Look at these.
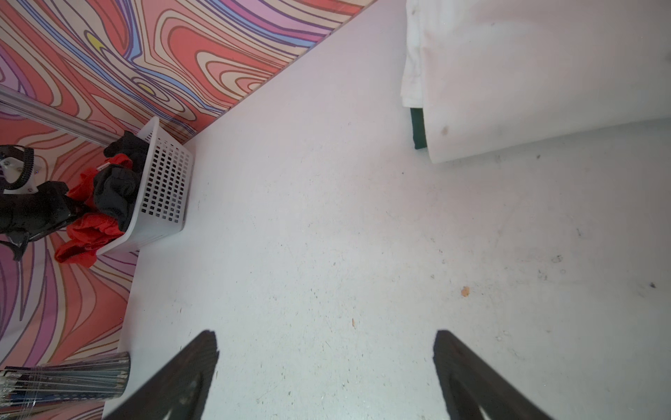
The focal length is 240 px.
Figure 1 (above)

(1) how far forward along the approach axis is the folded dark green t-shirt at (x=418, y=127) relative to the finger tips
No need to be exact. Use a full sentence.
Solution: The forward distance from the fingertips along the gripper's pointing direction to the folded dark green t-shirt at (x=418, y=127) is 189 millimeters.
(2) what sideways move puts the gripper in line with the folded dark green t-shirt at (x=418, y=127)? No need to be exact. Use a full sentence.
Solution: I need to move sideways to line up with the folded dark green t-shirt at (x=418, y=127), and the move is 101 millimeters right.
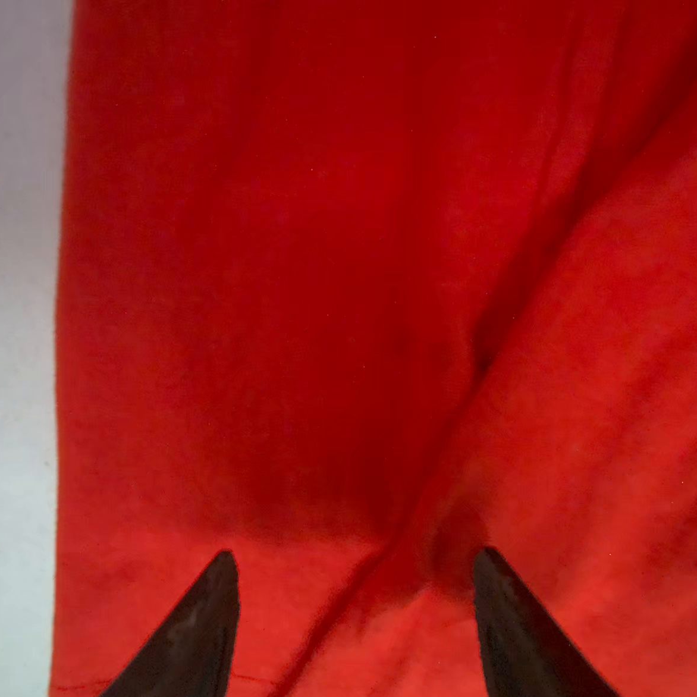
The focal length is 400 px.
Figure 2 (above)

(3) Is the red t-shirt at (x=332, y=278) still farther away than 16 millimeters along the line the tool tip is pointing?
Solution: yes
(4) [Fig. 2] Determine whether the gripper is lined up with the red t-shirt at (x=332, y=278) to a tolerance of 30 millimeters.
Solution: no
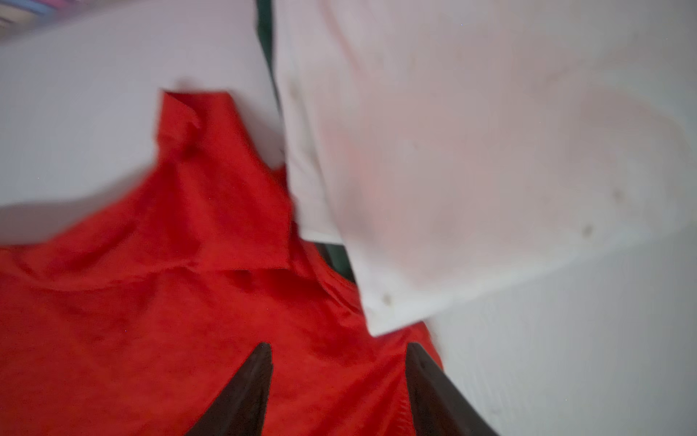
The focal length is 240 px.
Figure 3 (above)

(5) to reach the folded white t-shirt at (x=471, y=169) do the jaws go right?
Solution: yes
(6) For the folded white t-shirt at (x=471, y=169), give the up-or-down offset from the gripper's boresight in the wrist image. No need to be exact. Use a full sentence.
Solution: In the gripper's frame, the folded white t-shirt at (x=471, y=169) sits relative to its pointing line, up or down, at 46 millimeters up.
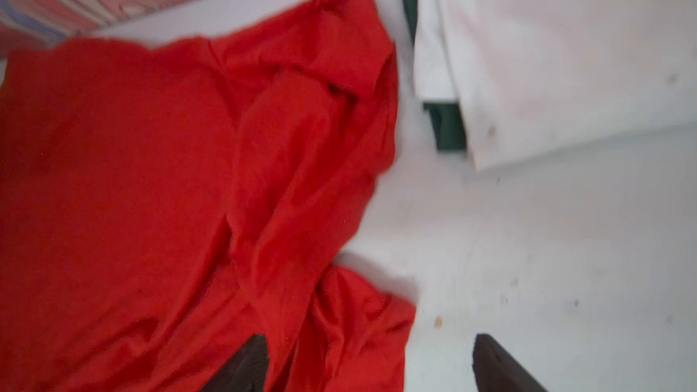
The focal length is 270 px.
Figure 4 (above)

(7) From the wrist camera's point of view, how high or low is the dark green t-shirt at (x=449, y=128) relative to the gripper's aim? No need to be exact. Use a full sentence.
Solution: In the gripper's frame, the dark green t-shirt at (x=449, y=128) sits relative to its pointing line, up or down, at 35 millimeters up.
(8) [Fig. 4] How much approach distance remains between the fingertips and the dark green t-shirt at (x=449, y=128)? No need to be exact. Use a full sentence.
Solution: The remaining forward travel before the fingers are even with the dark green t-shirt at (x=449, y=128) is 161 millimeters.
